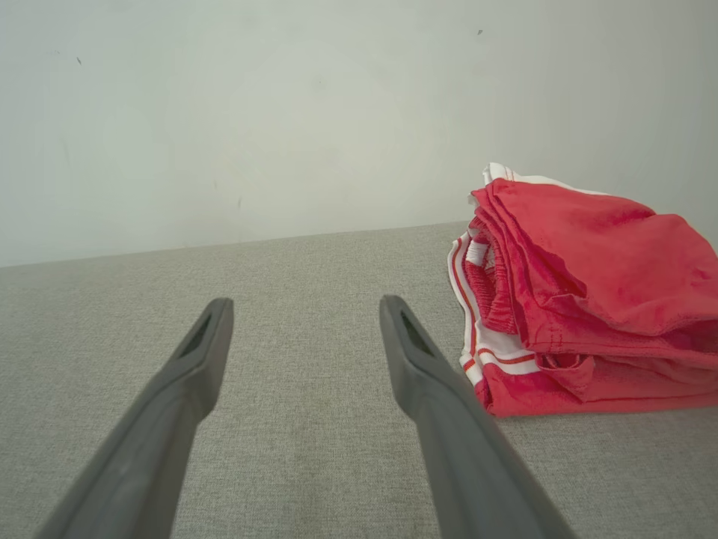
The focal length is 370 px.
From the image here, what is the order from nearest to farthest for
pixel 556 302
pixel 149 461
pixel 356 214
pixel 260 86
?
pixel 149 461 < pixel 556 302 < pixel 260 86 < pixel 356 214

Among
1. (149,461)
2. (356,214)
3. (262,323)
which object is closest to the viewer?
(149,461)

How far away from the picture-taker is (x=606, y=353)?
20.3cm

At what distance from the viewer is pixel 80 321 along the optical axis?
1.011 ft

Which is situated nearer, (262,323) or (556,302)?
(556,302)

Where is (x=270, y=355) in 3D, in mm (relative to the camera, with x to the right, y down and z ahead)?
(-66, 64, 261)

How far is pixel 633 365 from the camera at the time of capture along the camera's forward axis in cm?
21.8

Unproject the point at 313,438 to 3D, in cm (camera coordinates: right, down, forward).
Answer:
(-2.7, 9.9, 20.6)

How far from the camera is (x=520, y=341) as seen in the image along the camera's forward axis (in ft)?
0.785

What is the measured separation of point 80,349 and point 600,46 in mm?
718

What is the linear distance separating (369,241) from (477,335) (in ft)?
0.682

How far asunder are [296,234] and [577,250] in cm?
48.3

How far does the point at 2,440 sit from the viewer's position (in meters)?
0.204

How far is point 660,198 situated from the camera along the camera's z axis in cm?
64.5

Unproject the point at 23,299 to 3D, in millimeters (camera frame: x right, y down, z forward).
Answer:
(-370, 31, 355)

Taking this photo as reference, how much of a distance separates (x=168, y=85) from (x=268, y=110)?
5.95 inches

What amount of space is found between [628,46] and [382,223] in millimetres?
408

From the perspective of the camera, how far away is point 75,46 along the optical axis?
493 mm

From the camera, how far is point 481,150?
23.42 inches

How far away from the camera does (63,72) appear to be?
505mm

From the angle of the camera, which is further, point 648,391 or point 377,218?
point 377,218

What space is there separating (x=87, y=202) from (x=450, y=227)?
60.4cm

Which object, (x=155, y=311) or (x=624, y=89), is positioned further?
(x=624, y=89)
